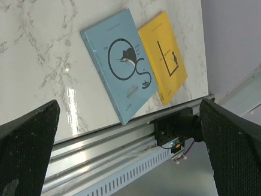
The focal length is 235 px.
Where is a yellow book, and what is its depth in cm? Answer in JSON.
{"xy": [166, 56], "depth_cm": 63.7}
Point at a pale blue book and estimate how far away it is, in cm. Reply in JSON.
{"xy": [122, 63], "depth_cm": 50.8}
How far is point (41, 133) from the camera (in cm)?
12.1
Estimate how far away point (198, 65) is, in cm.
82.0
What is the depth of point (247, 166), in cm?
8.8
